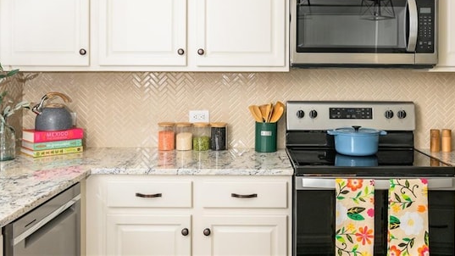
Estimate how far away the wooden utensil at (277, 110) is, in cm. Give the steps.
Endpoints: (280, 101), (274, 122)
Real span ≈ 12.4 cm
Span in pixels = √((280 - 274)² + (122 - 101)²) = 22 px
Focal length ≈ 470 px
Depth = focal length · real span / span in pixels = 470 · 12.4 / 22 = 264.9 cm
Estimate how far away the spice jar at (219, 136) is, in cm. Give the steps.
Endpoints: (218, 122), (219, 151)
Real span ≈ 16.4 cm
Span in pixels = √((219 - 218)² + (151 - 122)²) = 29 px
Depth = focal length · real span / span in pixels = 470 · 16.4 / 29 = 265.8 cm
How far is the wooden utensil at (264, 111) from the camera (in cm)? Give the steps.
Endpoints: (265, 104), (265, 122)
Real span ≈ 10.5 cm
Span in pixels = 122 - 104 = 18 px
Depth = focal length · real span / span in pixels = 470 · 10.5 / 18 = 274.2 cm
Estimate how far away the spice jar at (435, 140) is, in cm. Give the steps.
Endpoints: (435, 128), (435, 152)
Real span ≈ 13.7 cm
Span in pixels = 152 - 128 = 24 px
Depth = focal length · real span / span in pixels = 470 · 13.7 / 24 = 268.3 cm
